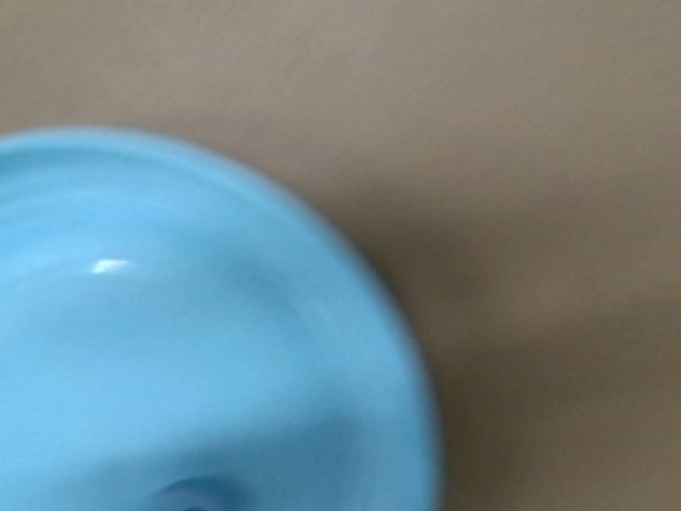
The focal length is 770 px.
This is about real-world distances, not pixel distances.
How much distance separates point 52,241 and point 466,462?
0.471 ft

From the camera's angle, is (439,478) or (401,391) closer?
(401,391)

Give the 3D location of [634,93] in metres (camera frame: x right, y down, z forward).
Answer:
(0.081, -0.045, 0.224)

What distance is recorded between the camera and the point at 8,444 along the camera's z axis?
0.23 m

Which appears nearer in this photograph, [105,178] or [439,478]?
[105,178]

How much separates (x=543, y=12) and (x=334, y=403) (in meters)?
0.12

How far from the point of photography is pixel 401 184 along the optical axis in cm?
22.6

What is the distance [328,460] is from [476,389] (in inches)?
1.96

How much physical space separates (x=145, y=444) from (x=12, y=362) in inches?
1.91

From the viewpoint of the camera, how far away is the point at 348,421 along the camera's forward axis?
8.90 inches

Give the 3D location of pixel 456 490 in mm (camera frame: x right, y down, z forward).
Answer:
(36, 74, 240)

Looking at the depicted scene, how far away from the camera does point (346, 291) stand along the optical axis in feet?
0.69

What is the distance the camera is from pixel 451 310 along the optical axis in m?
0.23

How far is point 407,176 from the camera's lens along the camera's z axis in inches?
8.88

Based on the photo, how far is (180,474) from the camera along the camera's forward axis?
232mm

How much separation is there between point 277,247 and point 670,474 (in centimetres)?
13.9

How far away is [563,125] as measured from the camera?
225mm

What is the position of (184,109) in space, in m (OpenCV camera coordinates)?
(-0.045, -0.042, 0.221)

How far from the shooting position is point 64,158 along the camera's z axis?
0.21 m

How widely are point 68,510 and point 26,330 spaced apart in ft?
0.20
